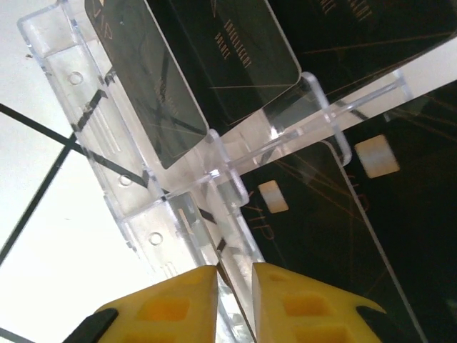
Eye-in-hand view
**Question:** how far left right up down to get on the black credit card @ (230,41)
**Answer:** 0 cm left and 7 cm up, roughly.

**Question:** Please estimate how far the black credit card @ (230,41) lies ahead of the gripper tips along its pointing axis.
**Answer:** Looks like 2 cm.

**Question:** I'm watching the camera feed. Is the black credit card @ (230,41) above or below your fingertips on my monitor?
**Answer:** In the image, the black credit card @ (230,41) is above the fingertips.

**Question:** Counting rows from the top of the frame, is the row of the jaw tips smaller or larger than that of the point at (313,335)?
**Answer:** The row number is smaller for the jaw tips.

